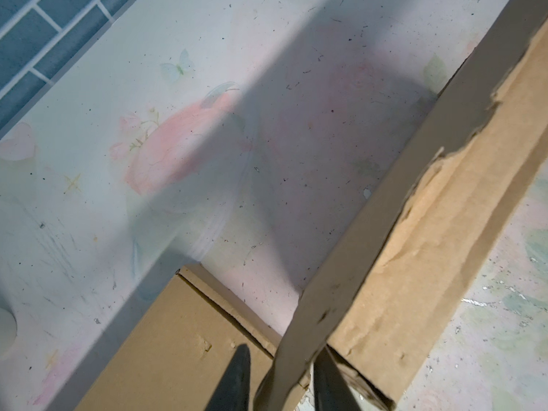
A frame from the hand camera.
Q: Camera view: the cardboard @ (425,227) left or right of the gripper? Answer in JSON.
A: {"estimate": "right"}
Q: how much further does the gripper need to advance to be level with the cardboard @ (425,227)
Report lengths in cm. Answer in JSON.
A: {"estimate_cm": 5.0}
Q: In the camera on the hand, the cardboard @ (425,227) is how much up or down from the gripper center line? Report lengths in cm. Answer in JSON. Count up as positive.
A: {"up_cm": 2.3}
